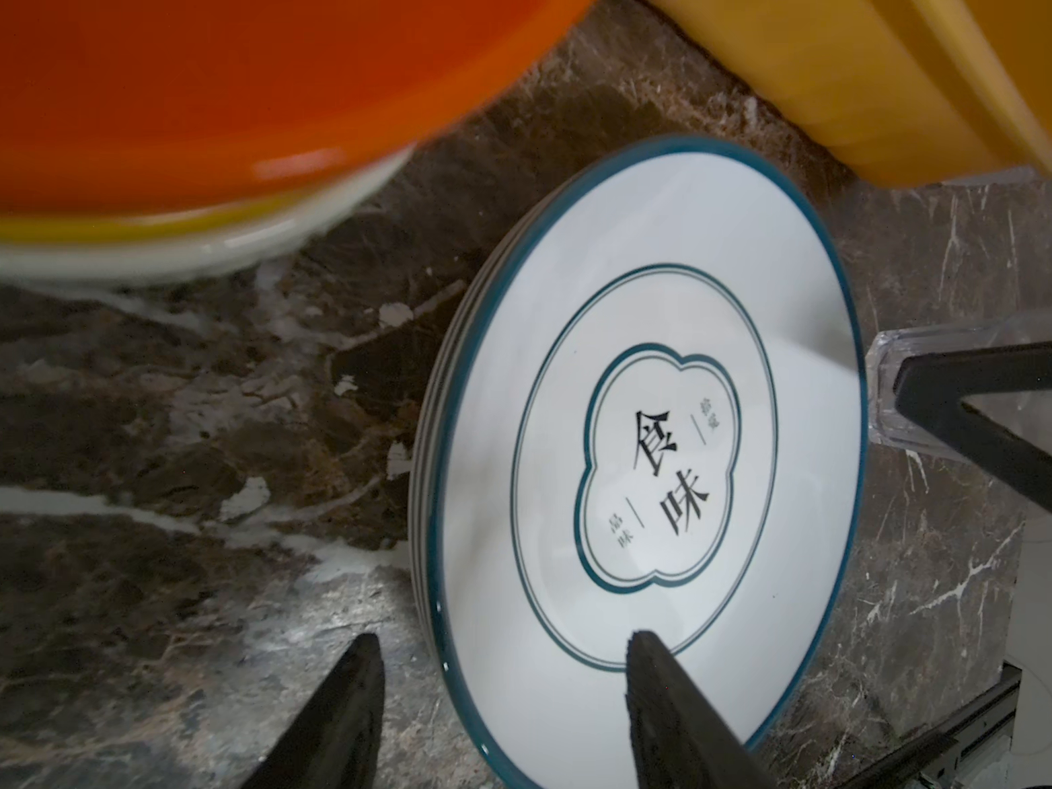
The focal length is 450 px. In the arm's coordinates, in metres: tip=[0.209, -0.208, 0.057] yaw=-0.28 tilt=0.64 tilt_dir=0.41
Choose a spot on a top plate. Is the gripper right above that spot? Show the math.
Top plate: at (650, 444)
Spot straight below the gripper: (463, 628)
Gap right in the picture: about 0.078 m
Gap up in the picture: about 0.033 m
Picture right, in the arm's axes = (cos(yaw), sin(yaw)) = (cos(-0.28), sin(-0.28)) = (0.961, -0.276)
Picture up, in the arm's axes = (-sin(yaw), cos(yaw)) = (0.276, 0.961)
Move = gap right * picture right + gap up * picture up = 0.078 * (0.961, -0.276) + 0.033 * (0.276, 0.961) = (0.084, 0.010) m
New position = tip + move = (0.209, -0.208) + (0.084, 0.010) = (0.293, -0.198) m
Distance to move = sqrt(0.084^2 + 0.010^2) = 0.085 m
Lined up (within 0.02 m)? 0.085 >= 0.02, so no
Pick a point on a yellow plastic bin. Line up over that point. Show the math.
Yellow plastic bin: at (936, 91)
Spot straight below the gripper: (463, 628)
Gap right in the picture: about 0.169 m
Gap up in the picture: about 0.147 m
Picture right, in the arm's axes = (cos(yaw), sin(yaw)) = (cos(-0.28), sin(-0.28)) = (0.961, -0.276)
Picture up, in the arm's axes = (-sin(yaw), cos(yaw)) = (0.276, 0.961)
Move = gap right * picture right + gap up * picture up = 0.169 * (0.961, -0.276) + 0.147 * (0.276, 0.961) = (0.203, 0.095) m
New position = tip + move = (0.209, -0.208) + (0.203, 0.095) = (0.412, -0.113) m
Distance to move = sqrt(0.203^2 + 0.095^2) = 0.224 m
Already lined up (within 0.02 m)? 0.224 >= 0.02, so no
